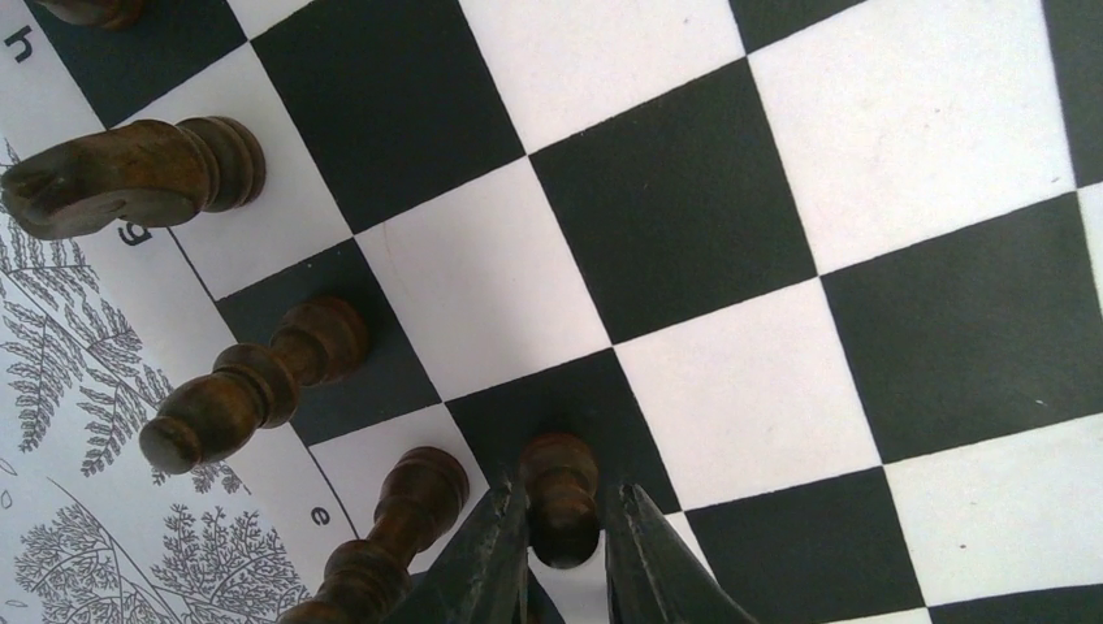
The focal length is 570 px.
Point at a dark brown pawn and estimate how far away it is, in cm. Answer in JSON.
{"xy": [558, 471], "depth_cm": 10.0}
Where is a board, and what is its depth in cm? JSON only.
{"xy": [807, 104], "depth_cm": 8.5}
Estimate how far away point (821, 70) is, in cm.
8.3
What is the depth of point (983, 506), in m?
0.101
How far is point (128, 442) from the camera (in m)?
0.137
